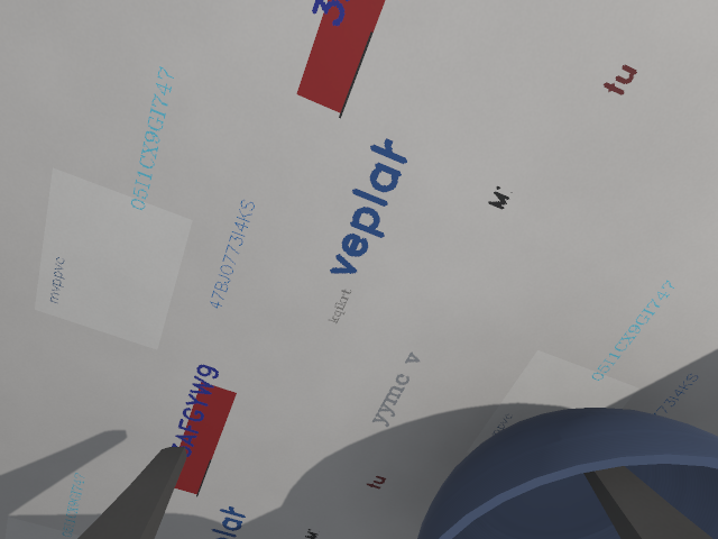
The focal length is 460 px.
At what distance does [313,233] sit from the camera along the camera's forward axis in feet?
0.444

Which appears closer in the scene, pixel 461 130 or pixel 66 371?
pixel 461 130

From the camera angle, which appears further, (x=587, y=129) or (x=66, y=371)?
(x=66, y=371)

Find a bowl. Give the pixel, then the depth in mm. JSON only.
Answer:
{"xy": [568, 455], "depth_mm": 114}

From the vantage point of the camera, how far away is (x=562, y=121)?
0.121m

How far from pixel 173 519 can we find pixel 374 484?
0.277 ft

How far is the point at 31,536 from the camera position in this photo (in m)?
0.195

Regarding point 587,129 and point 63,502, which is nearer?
point 587,129

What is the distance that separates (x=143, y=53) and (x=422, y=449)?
153 mm

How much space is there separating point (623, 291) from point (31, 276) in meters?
0.182

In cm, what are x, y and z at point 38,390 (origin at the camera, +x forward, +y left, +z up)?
(16.2, 11.2, -4.2)

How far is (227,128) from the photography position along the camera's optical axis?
0.405 ft

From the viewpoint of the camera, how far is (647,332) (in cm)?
14.8

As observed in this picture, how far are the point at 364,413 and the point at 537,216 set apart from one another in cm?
8.9

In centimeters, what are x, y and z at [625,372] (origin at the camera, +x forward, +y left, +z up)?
(15.5, -8.9, -3.4)

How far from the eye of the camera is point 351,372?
15.6 cm

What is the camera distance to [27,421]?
0.168m

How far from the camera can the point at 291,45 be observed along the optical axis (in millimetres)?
115
